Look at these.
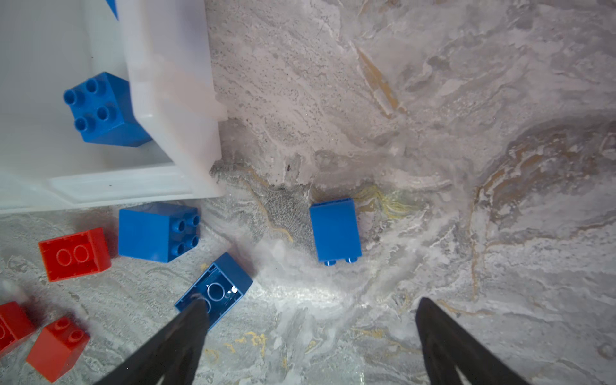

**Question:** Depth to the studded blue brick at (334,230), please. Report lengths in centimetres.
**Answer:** 15.3 cm.

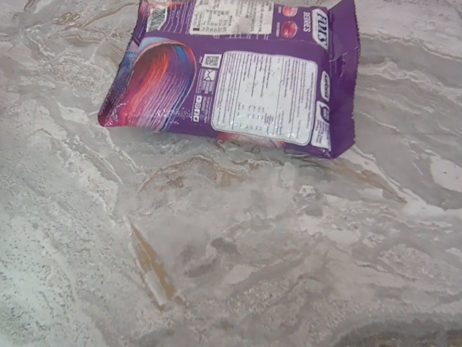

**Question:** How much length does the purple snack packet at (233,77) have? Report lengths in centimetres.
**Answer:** 15.7 cm.

